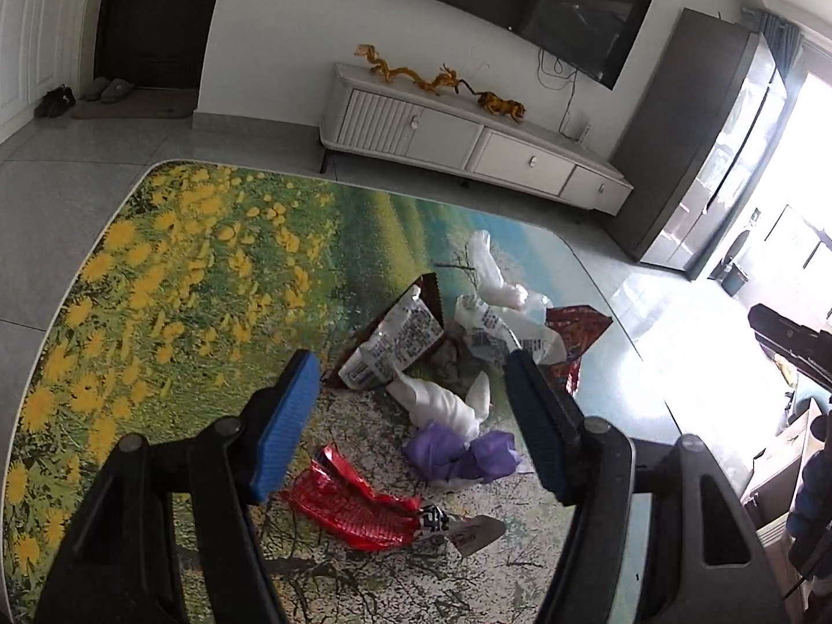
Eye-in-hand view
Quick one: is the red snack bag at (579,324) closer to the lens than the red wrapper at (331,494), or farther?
farther
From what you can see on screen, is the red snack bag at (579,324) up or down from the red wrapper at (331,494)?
up
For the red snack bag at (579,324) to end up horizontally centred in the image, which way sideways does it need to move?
left
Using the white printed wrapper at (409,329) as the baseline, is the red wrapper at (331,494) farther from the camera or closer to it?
closer
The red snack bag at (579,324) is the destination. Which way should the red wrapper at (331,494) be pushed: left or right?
right
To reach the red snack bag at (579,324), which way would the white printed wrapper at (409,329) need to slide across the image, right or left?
right
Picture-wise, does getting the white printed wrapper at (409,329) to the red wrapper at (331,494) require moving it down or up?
down
